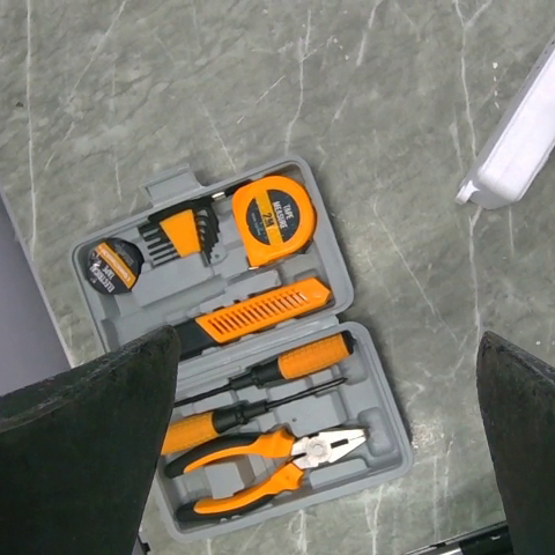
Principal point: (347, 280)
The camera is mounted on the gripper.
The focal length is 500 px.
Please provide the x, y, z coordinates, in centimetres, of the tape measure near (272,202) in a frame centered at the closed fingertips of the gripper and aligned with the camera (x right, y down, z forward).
(-4.9, -7.4, 21.5)
